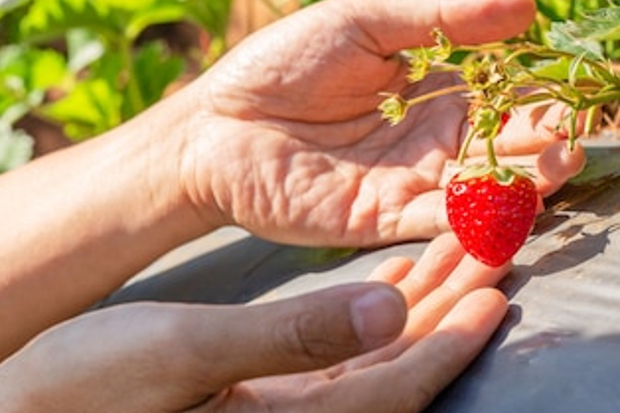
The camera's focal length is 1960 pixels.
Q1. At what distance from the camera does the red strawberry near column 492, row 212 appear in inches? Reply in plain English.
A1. Approximately 24.0 in.

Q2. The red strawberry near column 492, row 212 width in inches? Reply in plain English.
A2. roughly 1.1 in

